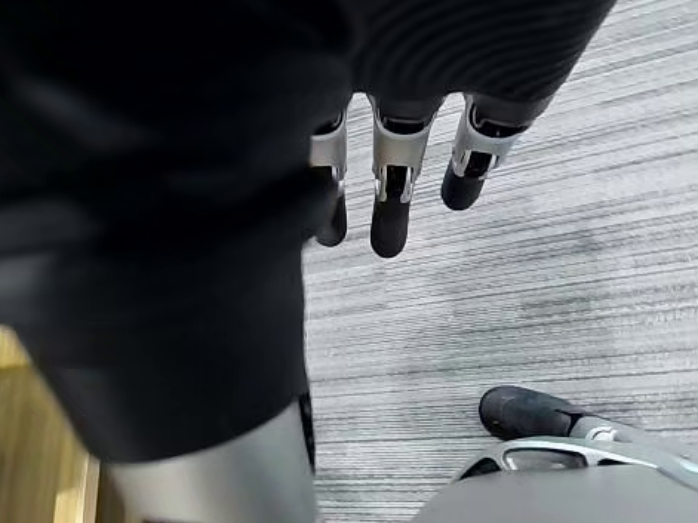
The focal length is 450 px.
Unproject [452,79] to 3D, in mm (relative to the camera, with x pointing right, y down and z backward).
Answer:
(19, -34, -83)

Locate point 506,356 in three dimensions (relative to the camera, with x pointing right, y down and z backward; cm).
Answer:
(18.4, 11.2, -51.6)

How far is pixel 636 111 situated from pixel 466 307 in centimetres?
31.0

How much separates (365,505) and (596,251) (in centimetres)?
40.8

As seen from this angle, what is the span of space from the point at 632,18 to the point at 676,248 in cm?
30.4

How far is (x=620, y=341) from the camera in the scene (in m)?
0.477

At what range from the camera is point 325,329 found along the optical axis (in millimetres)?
610

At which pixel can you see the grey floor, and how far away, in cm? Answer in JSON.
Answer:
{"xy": [609, 236], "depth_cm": 50.6}

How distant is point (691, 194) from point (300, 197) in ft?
1.898

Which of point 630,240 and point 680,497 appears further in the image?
point 630,240

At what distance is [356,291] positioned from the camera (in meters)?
0.606

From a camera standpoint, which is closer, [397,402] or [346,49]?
[346,49]

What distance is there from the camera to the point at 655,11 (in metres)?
0.551

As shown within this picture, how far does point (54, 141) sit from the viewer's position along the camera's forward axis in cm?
4.1

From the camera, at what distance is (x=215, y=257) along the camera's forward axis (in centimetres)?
5.2

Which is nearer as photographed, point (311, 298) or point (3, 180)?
point (3, 180)

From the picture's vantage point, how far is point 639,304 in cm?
47.9

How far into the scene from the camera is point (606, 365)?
476 mm
